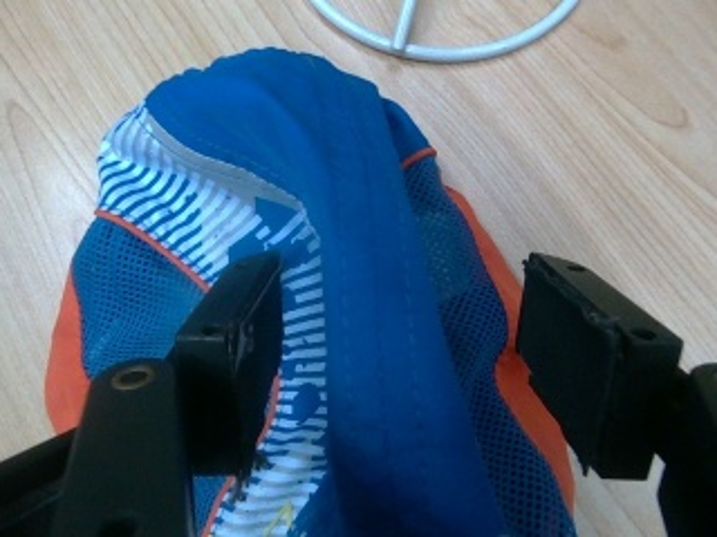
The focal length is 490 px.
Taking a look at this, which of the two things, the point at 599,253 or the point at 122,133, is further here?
the point at 599,253

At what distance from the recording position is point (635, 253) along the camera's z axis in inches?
7.46

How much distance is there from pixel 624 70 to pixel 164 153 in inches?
7.30

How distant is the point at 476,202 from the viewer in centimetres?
19.3

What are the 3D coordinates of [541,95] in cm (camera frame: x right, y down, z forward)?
(7.5, -7.2, 20.1)

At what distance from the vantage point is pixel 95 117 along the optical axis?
0.198 meters

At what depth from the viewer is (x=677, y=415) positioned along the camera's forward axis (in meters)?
0.068

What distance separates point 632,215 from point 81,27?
0.242 meters

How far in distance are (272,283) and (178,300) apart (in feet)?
0.176

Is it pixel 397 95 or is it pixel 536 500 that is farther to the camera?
pixel 397 95

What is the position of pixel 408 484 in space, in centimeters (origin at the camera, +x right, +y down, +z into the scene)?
(0.7, 2.9, 6.6)

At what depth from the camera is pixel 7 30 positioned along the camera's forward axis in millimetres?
205

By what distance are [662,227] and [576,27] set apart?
0.300ft

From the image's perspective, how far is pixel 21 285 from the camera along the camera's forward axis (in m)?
0.185

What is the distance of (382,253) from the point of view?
0.328 ft

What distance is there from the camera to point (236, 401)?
0.072m

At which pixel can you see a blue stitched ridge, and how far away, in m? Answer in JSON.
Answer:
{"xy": [348, 224], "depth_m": 0.103}

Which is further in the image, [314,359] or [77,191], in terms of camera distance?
[77,191]
